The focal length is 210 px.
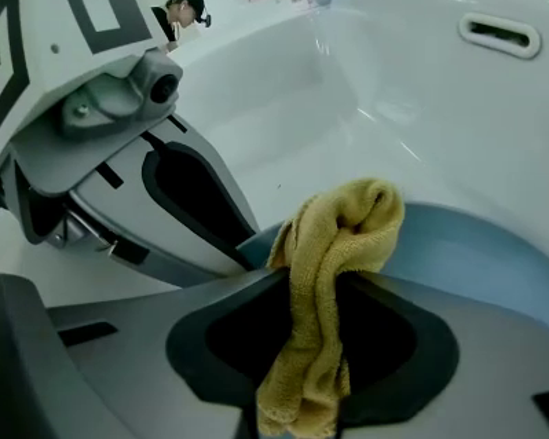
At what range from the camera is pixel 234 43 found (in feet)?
0.805

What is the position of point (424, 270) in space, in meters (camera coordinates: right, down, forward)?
(0.084, 0.033, 0.102)

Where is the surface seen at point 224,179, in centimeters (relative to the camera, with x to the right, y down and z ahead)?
(-3.5, -2.7, 14.3)

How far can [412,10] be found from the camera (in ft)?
0.266

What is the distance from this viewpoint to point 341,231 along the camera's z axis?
9.7cm

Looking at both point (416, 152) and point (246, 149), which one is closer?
point (416, 152)

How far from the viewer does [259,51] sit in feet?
0.830

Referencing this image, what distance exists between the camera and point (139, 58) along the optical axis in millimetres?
72

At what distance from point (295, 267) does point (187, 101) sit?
13.11 inches

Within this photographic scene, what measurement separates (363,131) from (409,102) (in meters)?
0.065

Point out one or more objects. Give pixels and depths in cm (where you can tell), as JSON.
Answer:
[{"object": "plate", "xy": [520, 270]}, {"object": "cloth", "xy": [328, 297], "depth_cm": 9.6}]

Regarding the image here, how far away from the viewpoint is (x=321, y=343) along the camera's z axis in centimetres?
10.4

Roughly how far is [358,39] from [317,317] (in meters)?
0.254

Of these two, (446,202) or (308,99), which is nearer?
(446,202)

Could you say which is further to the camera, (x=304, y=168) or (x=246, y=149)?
(x=246, y=149)

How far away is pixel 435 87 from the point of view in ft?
0.329

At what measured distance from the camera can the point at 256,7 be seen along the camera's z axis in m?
0.810
